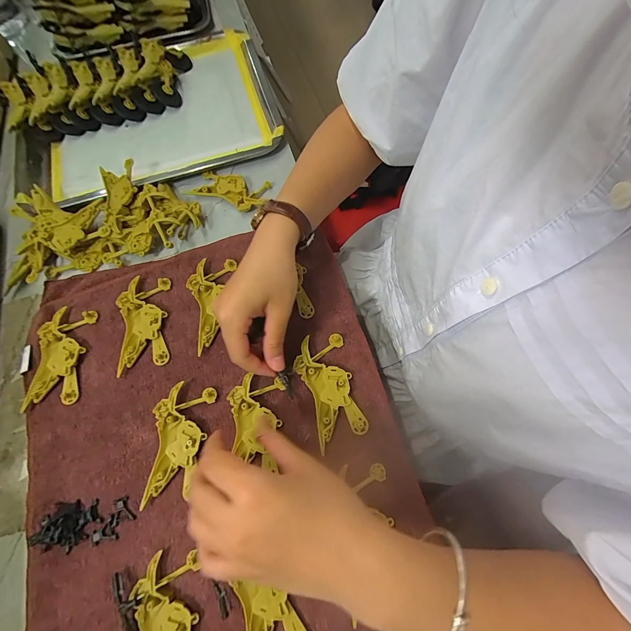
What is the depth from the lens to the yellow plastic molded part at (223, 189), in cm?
39.1
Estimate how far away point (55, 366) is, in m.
0.315
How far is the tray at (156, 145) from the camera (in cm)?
44.5
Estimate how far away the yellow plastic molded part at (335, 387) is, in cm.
29.7
